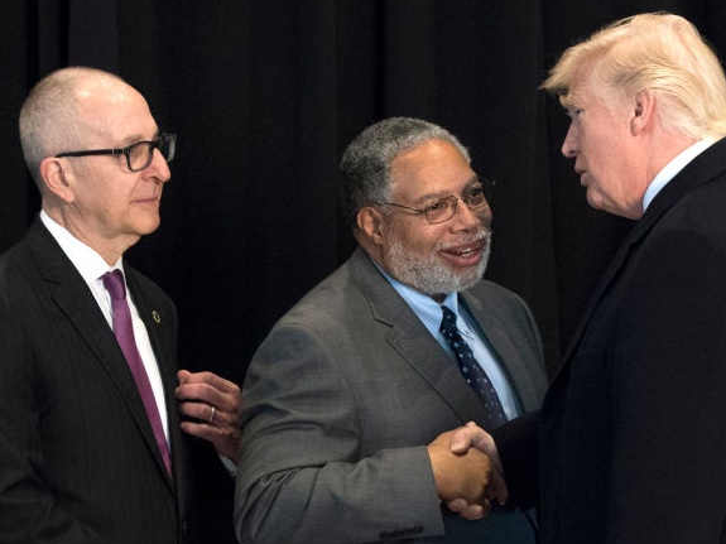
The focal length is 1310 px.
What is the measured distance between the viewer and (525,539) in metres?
2.71

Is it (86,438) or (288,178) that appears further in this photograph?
(288,178)

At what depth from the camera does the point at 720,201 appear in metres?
1.89

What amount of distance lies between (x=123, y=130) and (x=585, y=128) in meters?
1.17

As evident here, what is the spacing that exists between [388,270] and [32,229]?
30.8 inches

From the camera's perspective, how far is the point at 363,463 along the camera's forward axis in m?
2.51

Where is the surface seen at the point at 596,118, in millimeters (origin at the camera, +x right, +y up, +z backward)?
(378, 250, -2144)

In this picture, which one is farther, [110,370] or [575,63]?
[110,370]

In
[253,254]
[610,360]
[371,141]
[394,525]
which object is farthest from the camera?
[253,254]

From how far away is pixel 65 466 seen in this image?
261 cm

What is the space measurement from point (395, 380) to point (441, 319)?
0.26 metres

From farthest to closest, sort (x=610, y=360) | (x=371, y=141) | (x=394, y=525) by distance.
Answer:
(x=371, y=141)
(x=394, y=525)
(x=610, y=360)

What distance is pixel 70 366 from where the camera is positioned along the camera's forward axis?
2.64 m

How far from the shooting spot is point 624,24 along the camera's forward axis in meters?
2.38

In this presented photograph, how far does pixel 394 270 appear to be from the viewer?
2.85 m

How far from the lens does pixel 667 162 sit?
205 centimetres

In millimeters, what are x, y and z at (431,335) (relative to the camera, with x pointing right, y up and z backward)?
(142, -132, -2749)

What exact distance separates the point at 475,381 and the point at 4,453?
3.19 feet

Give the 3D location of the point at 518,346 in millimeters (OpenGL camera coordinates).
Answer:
(349, -168, -2969)

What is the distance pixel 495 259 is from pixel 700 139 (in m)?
1.82

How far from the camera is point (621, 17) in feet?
13.1

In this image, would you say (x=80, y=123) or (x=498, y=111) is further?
(x=498, y=111)

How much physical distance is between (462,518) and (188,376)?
2.33ft
